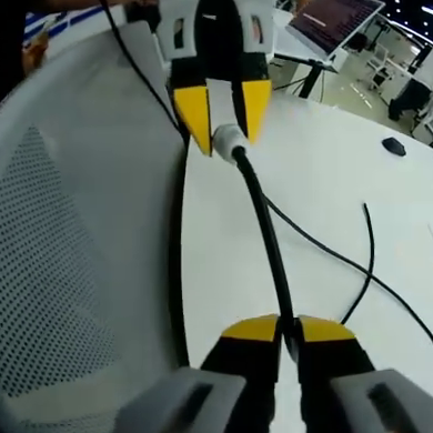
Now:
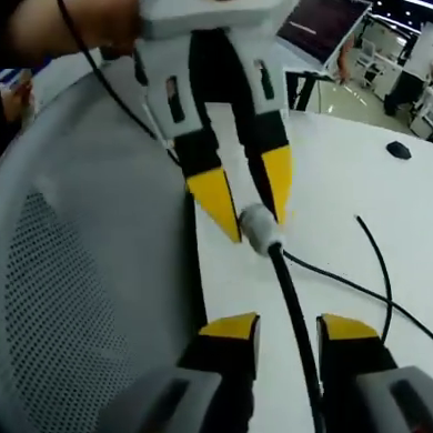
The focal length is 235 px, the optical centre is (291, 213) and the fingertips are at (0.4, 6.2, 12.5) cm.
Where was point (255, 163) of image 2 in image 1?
[237, 93]
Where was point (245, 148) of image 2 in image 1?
[232, 83]
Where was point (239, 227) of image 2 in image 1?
[211, 141]
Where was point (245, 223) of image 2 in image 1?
[217, 137]
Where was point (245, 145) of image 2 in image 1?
[232, 81]
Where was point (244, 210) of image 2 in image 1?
[219, 127]
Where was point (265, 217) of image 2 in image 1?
[235, 129]
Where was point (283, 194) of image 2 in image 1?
[256, 117]
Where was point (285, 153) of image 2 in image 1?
[264, 86]
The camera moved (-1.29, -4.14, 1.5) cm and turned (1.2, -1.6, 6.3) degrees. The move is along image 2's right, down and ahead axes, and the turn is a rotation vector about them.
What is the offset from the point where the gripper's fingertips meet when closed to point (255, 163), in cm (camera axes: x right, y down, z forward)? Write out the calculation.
Match in image 1: (237, 93)
Lens distortion: too large to triangulate
Estimated depth ≈ 13.6 cm
Right of the camera = (x - centre x) * depth / focal length = (255 - 291) * 13.6 / 235 = -2.1 cm
Down from the camera = (y - centre y) * depth / focal length = (163 - 213) * 13.6 / 235 = -2.9 cm
From the fingertips = (right, down, depth) - fingertips = (-2.1, -2.9, 13.6) - (0.4, 6.2, 12.5) = (-2.5, -9.1, 1.1) cm
If I closed now, would that point be between the fingertips? no
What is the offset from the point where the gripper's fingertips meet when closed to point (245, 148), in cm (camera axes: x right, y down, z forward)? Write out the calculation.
Match in image 1: (232, 83)
Lens distortion: too large to triangulate
Estimated depth ≈ 13.9 cm
Right of the camera ≈ -2.8 cm
Down from the camera ≈ -4.1 cm
From the fingertips = (right, down, depth) - fingertips = (-2.8, -4.1, 13.9) - (0.4, 6.2, 12.5) = (-3.2, -10.3, 1.4) cm
If I closed now, would that point be between the fingertips? no
